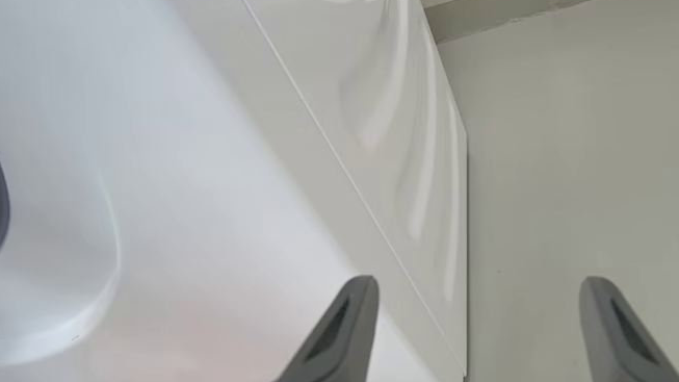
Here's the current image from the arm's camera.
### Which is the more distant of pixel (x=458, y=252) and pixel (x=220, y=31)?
pixel (x=458, y=252)

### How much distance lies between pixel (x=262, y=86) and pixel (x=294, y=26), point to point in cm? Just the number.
6.2

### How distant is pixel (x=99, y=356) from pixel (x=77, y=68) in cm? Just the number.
26.1

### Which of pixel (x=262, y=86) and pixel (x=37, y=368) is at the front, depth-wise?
pixel (x=262, y=86)

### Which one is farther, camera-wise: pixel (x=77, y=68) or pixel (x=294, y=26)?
pixel (x=294, y=26)

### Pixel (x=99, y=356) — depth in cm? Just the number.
42.3

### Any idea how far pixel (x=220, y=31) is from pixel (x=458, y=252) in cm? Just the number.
38.0

